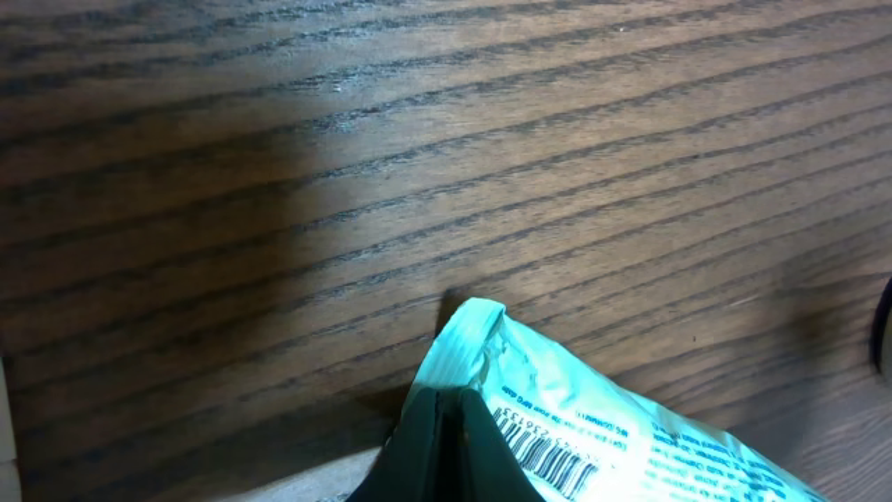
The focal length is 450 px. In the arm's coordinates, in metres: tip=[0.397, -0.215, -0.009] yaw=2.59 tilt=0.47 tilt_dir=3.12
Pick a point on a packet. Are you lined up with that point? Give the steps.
Packet: pixel (602, 446)
Where the gripper would land: (436, 404)
Offset right in the image: about 0.031 m
Offset up in the image: about -0.007 m
Image right, in the arm's axes = (cos(yaw), sin(yaw)) = (cos(2.59), sin(2.59)) = (-0.852, 0.524)
Image up, in the arm's axes = (-sin(yaw), cos(yaw)) = (-0.524, -0.852)
Move = offset right * image right + offset up * image up = 0.031 * (-0.852, 0.524) + (-0.007) * (-0.524, -0.852) = (-0.023, 0.022) m
Goal = tip + move = (0.397, -0.215) + (-0.023, 0.022) = (0.374, -0.193) m
Distance to move = sqrt((-0.023)^2 + 0.022^2) = 0.032 m
Lined up (within 0.02 m)? 0.032 >= 0.02, so no
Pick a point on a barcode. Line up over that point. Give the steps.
Barcode: pixel (549, 460)
Where the gripper would land: (436, 404)
Offset right in the image: about 0.020 m
Offset up in the image: about -0.009 m
Image right, in the arm's axes = (cos(yaw), sin(yaw)) = (cos(2.59), sin(2.59)) = (-0.852, 0.524)
Image up, in the arm's axes = (-sin(yaw), cos(yaw)) = (-0.524, -0.852)
Move = offset right * image right + offset up * image up = 0.020 * (-0.852, 0.524) + (-0.009) * (-0.524, -0.852) = (-0.012, 0.018) m
Goal = tip + move = (0.397, -0.215) + (-0.012, 0.018) = (0.385, -0.197) m
Distance to move = sqrt((-0.012)^2 + 0.018^2) = 0.022 m
Lined up before moving (within 0.02 m)? 0.022 >= 0.02, so no
